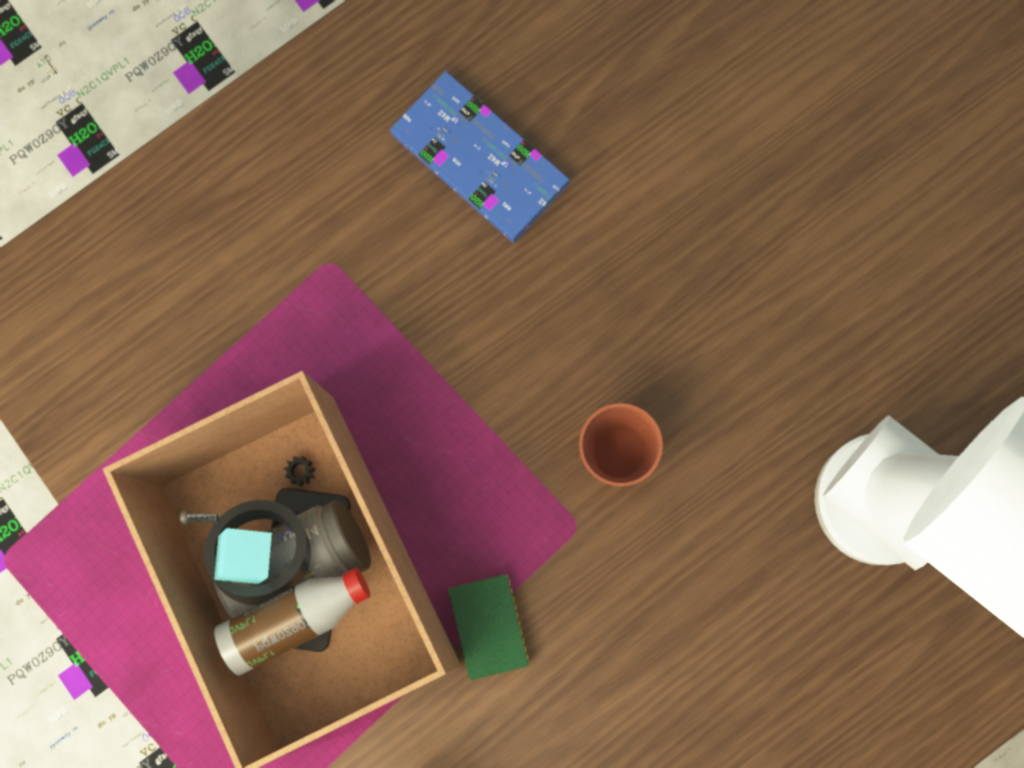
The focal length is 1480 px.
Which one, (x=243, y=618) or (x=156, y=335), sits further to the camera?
(x=156, y=335)

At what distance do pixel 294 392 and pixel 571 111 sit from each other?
426mm

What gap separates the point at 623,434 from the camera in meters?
1.483

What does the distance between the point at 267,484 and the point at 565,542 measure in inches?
12.06

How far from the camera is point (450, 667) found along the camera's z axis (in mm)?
1356

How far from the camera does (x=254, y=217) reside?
5.048 feet

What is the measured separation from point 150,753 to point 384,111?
1.056 m

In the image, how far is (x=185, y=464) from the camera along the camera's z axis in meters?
1.452

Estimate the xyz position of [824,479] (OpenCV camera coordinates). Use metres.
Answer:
(0.304, 0.093, 1.437)

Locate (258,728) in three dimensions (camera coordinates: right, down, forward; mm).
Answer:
(-242, 328, 1408)

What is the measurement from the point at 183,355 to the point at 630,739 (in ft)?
1.952

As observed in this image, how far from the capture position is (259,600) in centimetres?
135.3

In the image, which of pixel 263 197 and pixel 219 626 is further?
pixel 263 197

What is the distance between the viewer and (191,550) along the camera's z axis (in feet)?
4.875

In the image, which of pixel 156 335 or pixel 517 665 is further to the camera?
pixel 156 335

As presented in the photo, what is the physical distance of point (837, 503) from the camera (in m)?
1.354

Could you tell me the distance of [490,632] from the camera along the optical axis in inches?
56.63
